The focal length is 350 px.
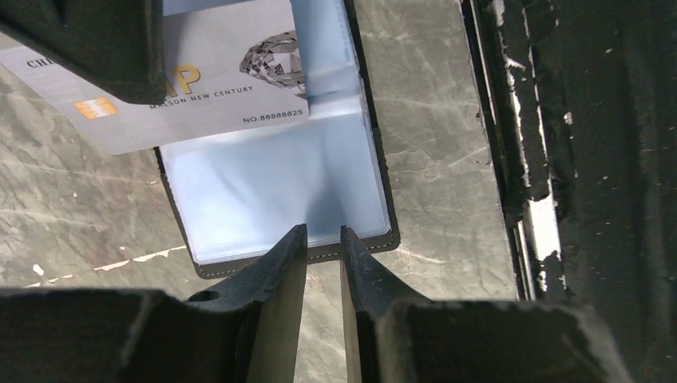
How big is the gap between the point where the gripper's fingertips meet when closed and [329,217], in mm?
13

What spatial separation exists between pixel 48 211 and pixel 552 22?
25.6 cm

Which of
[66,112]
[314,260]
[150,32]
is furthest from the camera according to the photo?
[314,260]

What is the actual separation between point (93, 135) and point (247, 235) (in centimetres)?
7.4

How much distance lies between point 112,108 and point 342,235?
0.312 feet

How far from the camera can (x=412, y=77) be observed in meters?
0.141

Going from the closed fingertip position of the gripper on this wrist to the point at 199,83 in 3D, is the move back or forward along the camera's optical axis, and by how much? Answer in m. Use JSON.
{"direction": "back", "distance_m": 0.029}

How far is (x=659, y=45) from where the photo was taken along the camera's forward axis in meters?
0.124

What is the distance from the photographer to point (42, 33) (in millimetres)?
86

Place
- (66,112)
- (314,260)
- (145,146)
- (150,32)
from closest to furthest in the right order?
(150,32) < (66,112) < (145,146) < (314,260)

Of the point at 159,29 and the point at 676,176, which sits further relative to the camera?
the point at 676,176

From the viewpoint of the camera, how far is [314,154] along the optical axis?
0.153 meters

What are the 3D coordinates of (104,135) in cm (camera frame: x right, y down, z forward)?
(-9.0, -2.3, 13.2)

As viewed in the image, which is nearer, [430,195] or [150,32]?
[150,32]

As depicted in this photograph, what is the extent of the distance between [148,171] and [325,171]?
9.0 centimetres

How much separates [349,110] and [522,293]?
11.9 centimetres

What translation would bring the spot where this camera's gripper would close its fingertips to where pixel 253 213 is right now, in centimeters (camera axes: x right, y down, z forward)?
(-3.3, -0.8, 1.1)

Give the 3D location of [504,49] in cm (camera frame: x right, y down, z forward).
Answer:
(6.5, -5.6, 13.2)

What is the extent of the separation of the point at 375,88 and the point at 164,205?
0.119 m

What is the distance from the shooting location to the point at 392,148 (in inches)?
5.94

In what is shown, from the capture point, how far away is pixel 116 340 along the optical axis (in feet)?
0.102

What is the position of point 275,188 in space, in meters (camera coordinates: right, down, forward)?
(-0.028, -0.002, 0.157)

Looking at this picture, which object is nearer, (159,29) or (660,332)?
(159,29)

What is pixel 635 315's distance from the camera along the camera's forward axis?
6.21 inches

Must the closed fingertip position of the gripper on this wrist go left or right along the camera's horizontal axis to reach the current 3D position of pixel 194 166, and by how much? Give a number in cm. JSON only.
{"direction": "left", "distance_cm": 5.9}

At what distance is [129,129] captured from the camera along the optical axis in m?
0.132

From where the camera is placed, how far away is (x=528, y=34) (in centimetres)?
13.0
